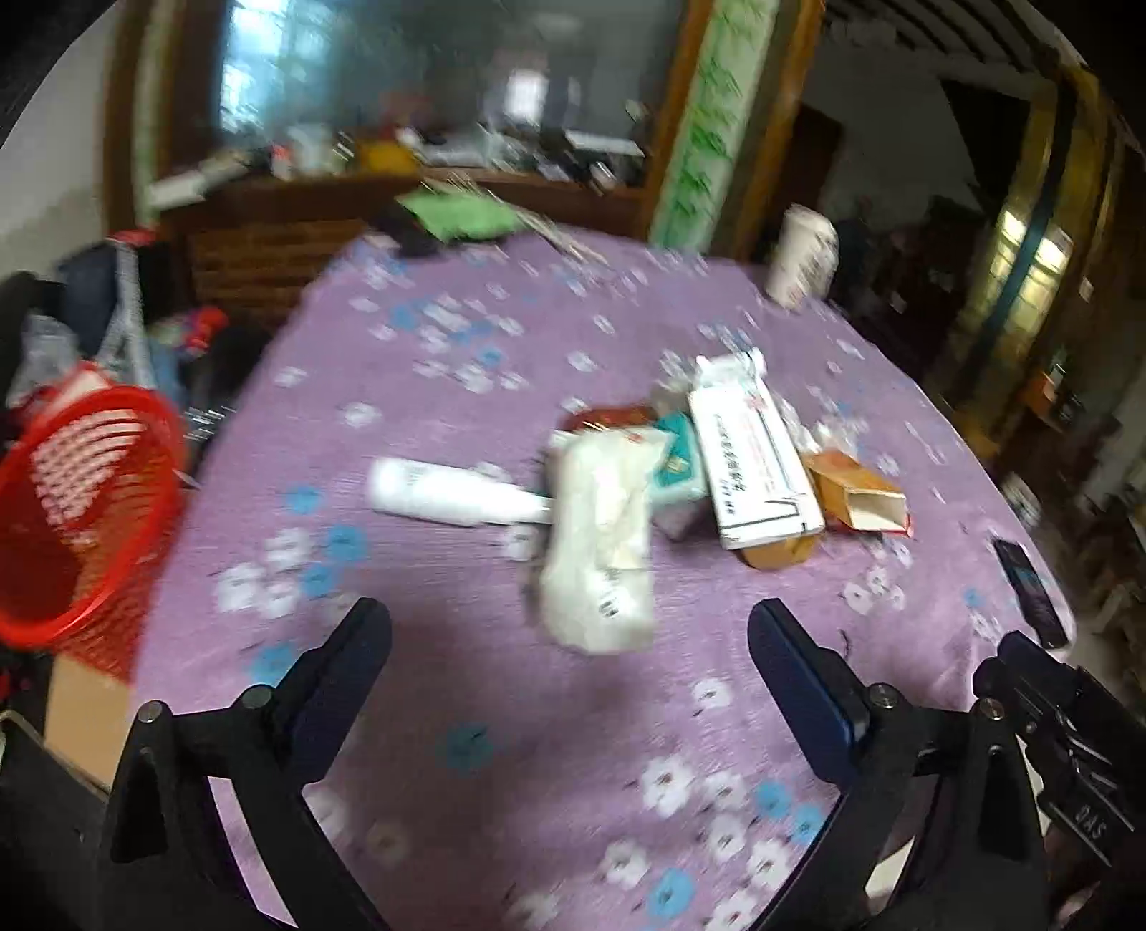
The cardboard box at pixel x=861, y=499 is the destination. Which way should the white plastic bag at pixel x=594, y=576 be pushed: left or right?
A) left
B) right
=> B
Is the white plastic bag at pixel x=594, y=576 too broad to fit between fingers with a 30mm opening?
A) No
B) Yes
=> B
